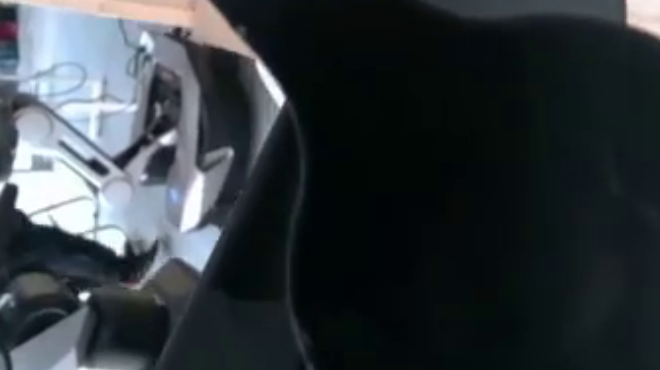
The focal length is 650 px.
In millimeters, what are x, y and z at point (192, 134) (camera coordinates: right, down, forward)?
(-401, -152, 1917)

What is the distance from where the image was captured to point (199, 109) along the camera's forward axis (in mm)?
1863

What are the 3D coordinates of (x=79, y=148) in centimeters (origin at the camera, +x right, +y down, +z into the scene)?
(-71.0, -10.9, 188.1)

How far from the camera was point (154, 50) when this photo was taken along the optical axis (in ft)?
6.875

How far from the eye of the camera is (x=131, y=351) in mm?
638

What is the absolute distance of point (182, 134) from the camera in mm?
1964

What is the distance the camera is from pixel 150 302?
2.186 feet

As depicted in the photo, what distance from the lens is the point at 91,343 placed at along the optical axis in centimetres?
61.7

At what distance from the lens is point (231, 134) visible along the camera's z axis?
188.4cm

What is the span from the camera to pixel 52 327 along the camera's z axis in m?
0.600

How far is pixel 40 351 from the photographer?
1.928 ft
